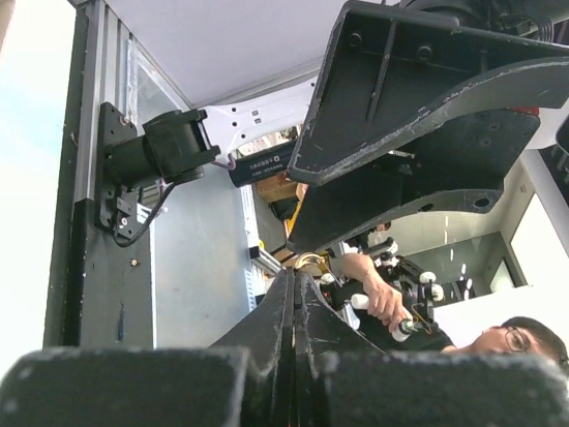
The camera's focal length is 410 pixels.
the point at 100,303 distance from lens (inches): 18.2
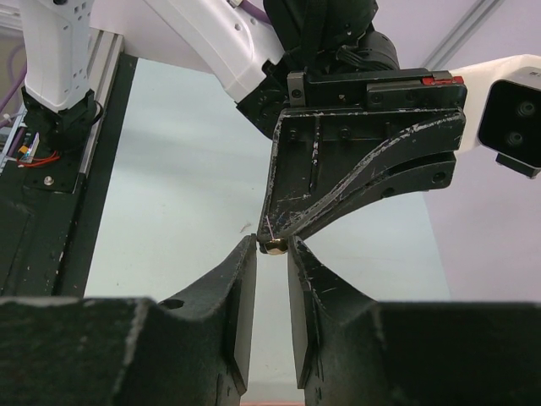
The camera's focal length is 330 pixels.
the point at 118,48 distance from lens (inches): 28.5
